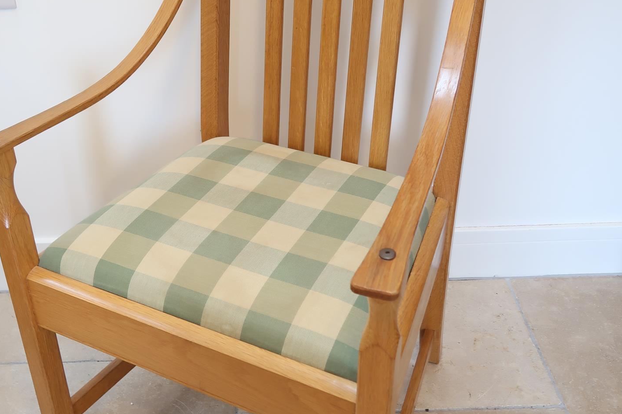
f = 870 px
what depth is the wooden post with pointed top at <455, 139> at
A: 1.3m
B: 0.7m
A: 1.3m
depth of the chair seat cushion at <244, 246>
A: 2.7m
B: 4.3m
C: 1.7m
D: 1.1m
D: 1.1m
